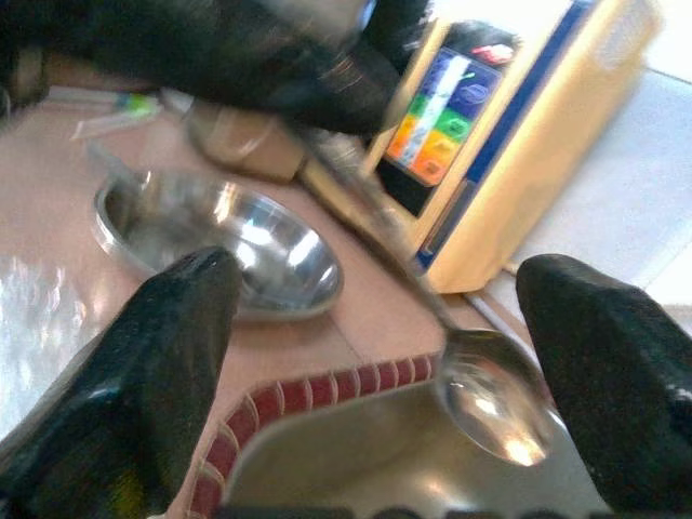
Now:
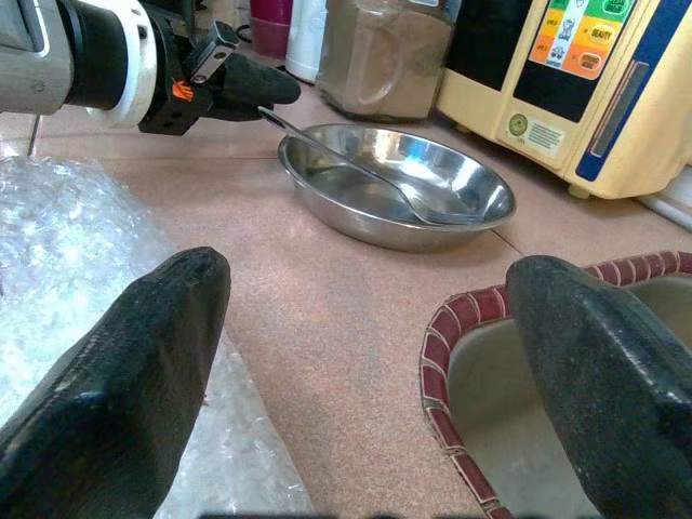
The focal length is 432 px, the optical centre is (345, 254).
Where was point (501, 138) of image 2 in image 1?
[355, 217]
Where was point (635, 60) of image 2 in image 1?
[466, 178]
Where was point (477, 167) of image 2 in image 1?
[317, 242]
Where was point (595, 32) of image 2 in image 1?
[440, 146]
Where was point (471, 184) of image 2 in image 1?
[308, 260]
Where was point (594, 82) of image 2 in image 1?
[434, 187]
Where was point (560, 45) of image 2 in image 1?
[412, 147]
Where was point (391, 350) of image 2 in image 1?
hidden
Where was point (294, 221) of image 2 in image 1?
[103, 275]
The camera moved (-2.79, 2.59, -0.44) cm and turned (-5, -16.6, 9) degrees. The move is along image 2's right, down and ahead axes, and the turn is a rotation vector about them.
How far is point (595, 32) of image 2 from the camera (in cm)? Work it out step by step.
Match in image 1: (440, 146)
Lens distortion: small
Without the rotation = (440, 146) rotated by (5, 16.6, -9) degrees = (564, 64)
Parallax in y = 64 - 32 = 32 px
Pixels from centre = 64 - 254 = -190 px
Depth = (focal length × move down - pixels from centre × move ahead) / parallax = (432 × 2.59 - (-190) × (-0.44)) / 32 = (1118.88 - 83.6) / 32 = 1035.28 / 32 = 32.4 cm
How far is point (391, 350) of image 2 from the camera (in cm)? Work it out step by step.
Match in image 1: hidden, so can't triangulate
Depth by eye ≈ 19.4 cm
